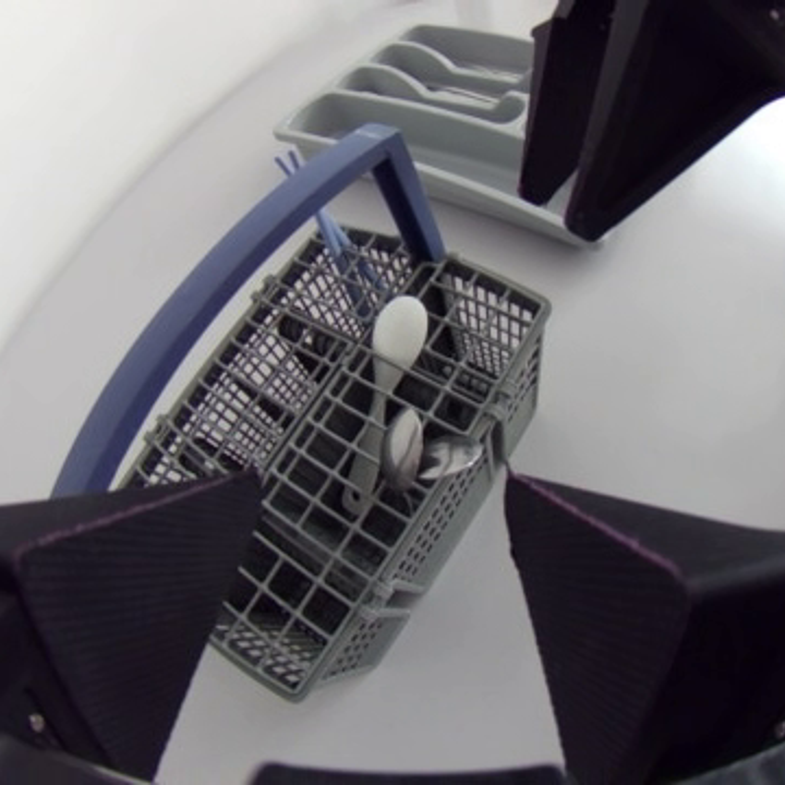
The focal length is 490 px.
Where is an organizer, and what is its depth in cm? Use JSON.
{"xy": [339, 568], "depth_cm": 19.5}
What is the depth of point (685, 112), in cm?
11.1
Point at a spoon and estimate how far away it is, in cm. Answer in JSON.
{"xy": [402, 319], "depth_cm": 23.2}
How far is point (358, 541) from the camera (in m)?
0.200
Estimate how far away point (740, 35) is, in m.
0.091
